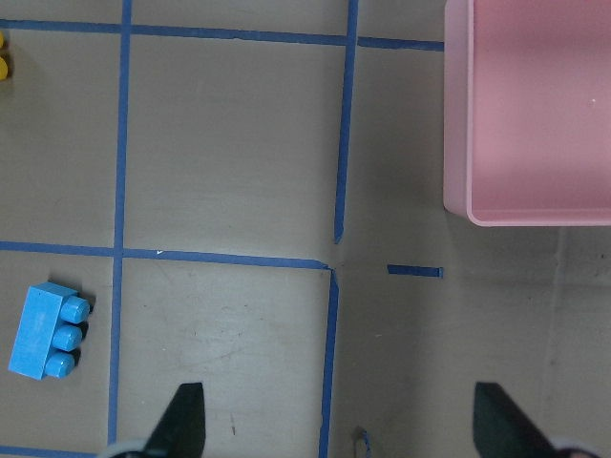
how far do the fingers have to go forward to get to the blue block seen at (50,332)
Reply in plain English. The blue block seen at (50,332): 293 mm.
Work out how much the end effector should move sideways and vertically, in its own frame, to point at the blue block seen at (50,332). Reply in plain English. Go 285 mm left and 83 mm down.
